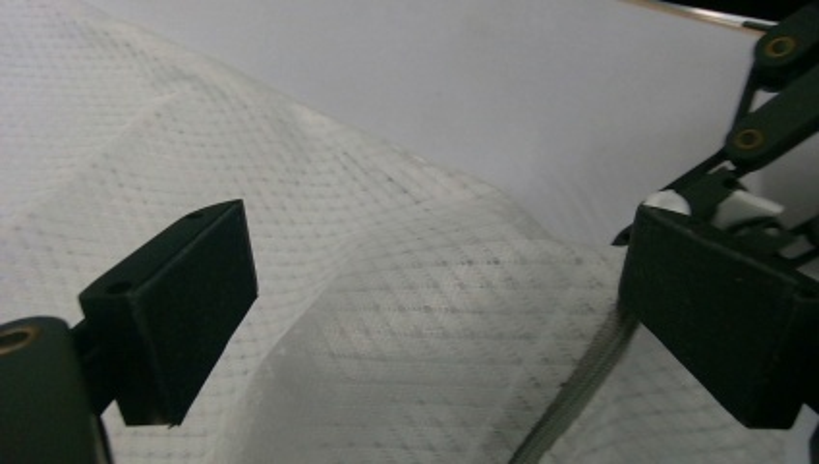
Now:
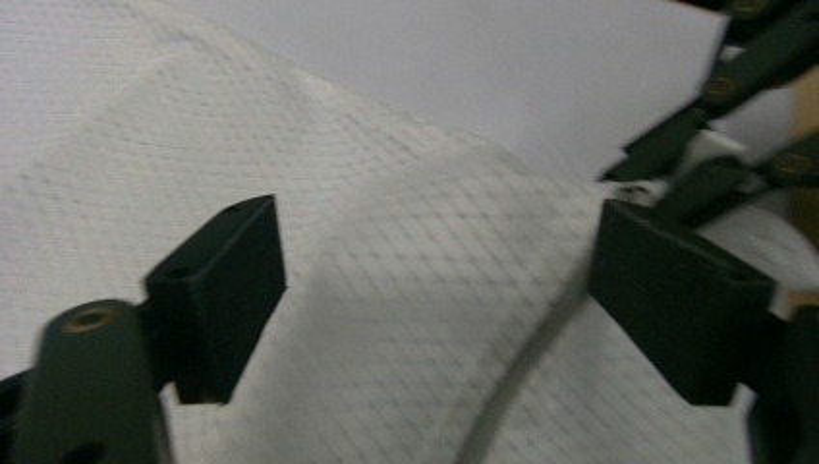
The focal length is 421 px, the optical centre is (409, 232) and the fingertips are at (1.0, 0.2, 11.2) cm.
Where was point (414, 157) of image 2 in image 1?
[415, 201]
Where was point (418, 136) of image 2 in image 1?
[418, 177]
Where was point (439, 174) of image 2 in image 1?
[442, 220]
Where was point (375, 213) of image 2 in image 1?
[376, 261]
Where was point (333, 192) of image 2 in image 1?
[331, 238]
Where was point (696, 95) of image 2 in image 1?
[723, 148]
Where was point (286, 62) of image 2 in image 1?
[284, 99]
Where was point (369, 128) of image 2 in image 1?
[368, 168]
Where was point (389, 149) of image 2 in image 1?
[389, 192]
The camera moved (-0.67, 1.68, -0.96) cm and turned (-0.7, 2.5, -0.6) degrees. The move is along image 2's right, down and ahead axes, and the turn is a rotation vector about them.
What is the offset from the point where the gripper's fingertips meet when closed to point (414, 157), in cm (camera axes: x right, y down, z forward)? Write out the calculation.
Match in image 1: (415, 201)
Lens distortion: small
Without the rotation = (415, 201) rotated by (0.7, -2.5, 0.6) degrees = (397, 196)
Disparity in y = 196 - 157 = 39 px
Pixels from centre = 196 - 232 = -36 px
Depth = (focal length × move down - pixels from centre × move ahead) / disparity = (421 × 1.68 - (-36) × (-0.96)) / 39 = (707.28 - 34.56) / 39 = 672.72 / 39 = 17.2 cm
Right of the camera = (x - centre x) × depth / focal length = (414 - 409) × 17.2 / 421 = 0.2 cm
Down from the camera = (y - centre y) × depth / focal length = (157 - 232) × 17.2 / 421 = -3.1 cm
From the fingertips = (right, down, depth) - fingertips = (0.2, -3.1, 17.2) - (1.0, 0.2, 11.2) = (-0.8, -3.3, 6.0) cm
Is that point where the fingertips would close? no
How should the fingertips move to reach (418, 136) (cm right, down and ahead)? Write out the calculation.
Match in image 1: (418, 177)
Lens distortion: small
Without the rotation = (418, 177) rotated by (0.7, -2.5, 0.6) degrees = (400, 172)
Disparity in y = 172 - 136 = 36 px
Pixels from centre = 172 - 232 = -60 px
Depth = (focal length × move down - pixels from centre × move ahead) / disparity = (421 × 1.68 - (-60) × (-0.96)) / 36 = (707.28 - 57.6) / 36 = 649.68 / 36 = 18.0 cm
Right of the camera = (x - centre x) × depth / focal length = (418 - 409) × 18.0 / 421 = 0.4 cm
Down from the camera = (y - centre y) × depth / focal length = (136 - 232) × 18.0 / 421 = -4.1 cm
From the fingertips = (right, down, depth) - fingertips = (0.4, -4.1, 18.0) - (1.0, 0.2, 11.2) = (-0.6, -4.3, 6.8) cm
Is that point where the fingertips would close? no
